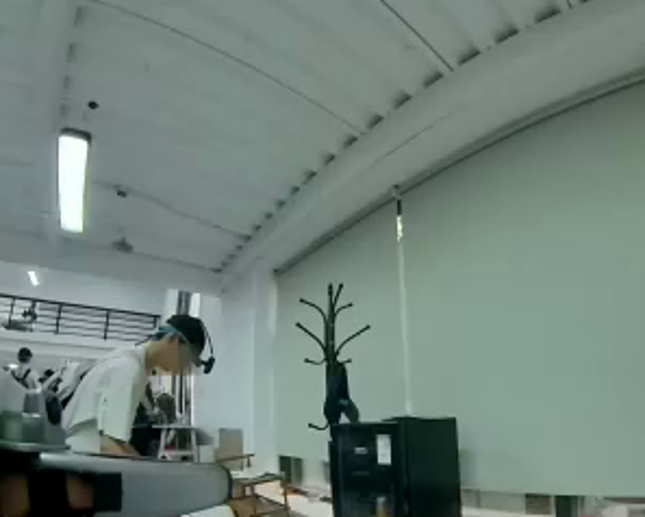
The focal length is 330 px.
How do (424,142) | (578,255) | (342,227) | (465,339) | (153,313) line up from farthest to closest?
1. (153,313)
2. (342,227)
3. (424,142)
4. (465,339)
5. (578,255)

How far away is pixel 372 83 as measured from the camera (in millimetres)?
1992

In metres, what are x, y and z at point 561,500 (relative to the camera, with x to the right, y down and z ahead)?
(0.929, 0.950, 0.828)

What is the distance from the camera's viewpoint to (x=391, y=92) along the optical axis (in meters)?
2.021

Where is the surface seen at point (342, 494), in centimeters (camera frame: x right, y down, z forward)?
(2.1, 90.3, 108.4)

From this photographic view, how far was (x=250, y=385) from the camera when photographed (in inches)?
117.38

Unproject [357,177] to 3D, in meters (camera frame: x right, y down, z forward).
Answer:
(0.218, -0.553, 2.329)

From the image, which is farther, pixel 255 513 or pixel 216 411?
pixel 216 411

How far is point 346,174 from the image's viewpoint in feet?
7.657

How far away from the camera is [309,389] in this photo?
2524 mm

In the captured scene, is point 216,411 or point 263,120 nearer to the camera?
point 263,120

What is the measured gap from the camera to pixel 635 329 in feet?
2.717

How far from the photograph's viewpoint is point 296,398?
2666 mm

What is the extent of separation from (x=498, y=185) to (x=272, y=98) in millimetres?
1440

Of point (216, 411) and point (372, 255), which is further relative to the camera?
point (216, 411)

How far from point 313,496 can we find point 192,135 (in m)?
2.832

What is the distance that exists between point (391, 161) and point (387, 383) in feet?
4.566

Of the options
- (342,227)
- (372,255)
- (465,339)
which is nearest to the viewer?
(465,339)

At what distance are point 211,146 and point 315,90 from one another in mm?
868

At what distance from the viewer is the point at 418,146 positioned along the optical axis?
2.003 m

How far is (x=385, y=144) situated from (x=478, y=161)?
583mm

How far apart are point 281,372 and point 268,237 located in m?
1.210

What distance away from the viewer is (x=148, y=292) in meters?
7.422
